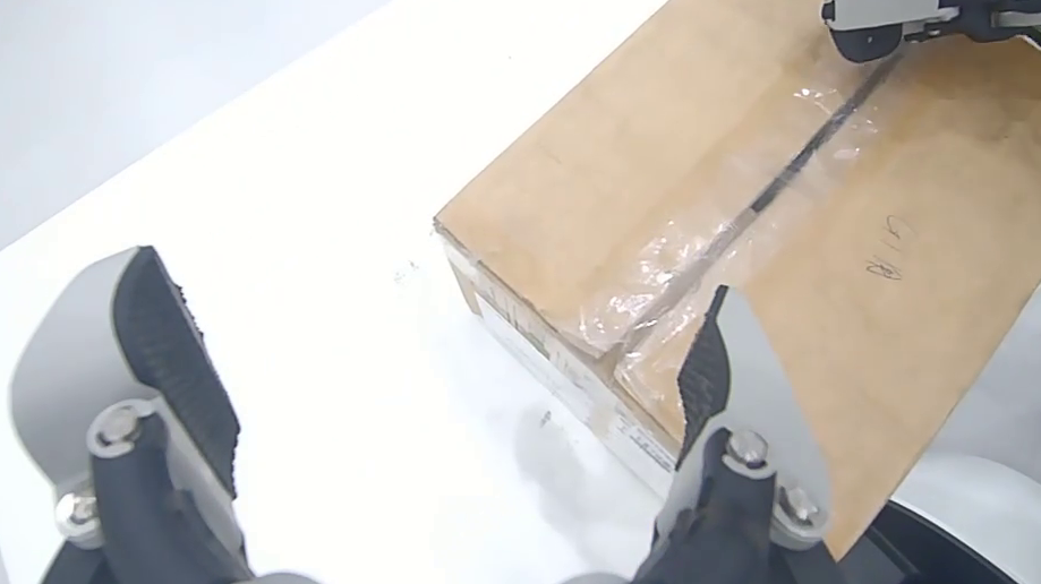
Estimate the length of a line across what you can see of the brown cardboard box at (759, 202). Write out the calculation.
Actual size ~ 24.1 cm
Edge pixels: (589, 75), (980, 368)
Size in pixels = sqrt((980 - 589)**2 + (368 - 75)**2) = 489 px
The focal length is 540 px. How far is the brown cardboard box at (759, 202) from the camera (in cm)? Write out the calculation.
Depth = focal length * actual size / size in pixels = 540 * 24.1 / 489 = 26.6 cm
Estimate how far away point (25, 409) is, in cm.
8.2
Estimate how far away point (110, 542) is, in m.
0.068
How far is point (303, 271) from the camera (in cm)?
48.5
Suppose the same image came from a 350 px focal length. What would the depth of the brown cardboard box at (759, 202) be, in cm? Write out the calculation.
Depth = focal length * actual size / size in pixels = 350 * 24.1 / 489 = 17.2 cm
